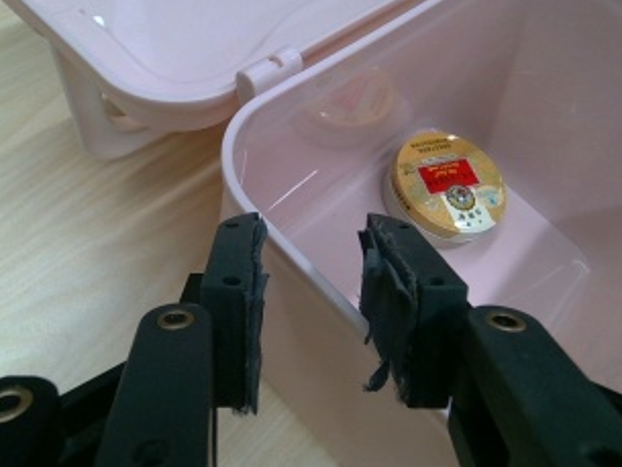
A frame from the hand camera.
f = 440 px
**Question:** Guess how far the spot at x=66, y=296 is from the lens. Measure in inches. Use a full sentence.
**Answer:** In camera coordinates, the spot at x=66, y=296 has a depth of 8.0 in.

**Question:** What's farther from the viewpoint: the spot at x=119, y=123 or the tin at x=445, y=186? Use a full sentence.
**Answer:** As for the spot at x=119, y=123 and the tin at x=445, y=186, the farther away is the tin at x=445, y=186.

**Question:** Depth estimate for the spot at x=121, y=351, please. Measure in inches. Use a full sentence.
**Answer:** The spot at x=121, y=351 is at a depth of 7.9 in.

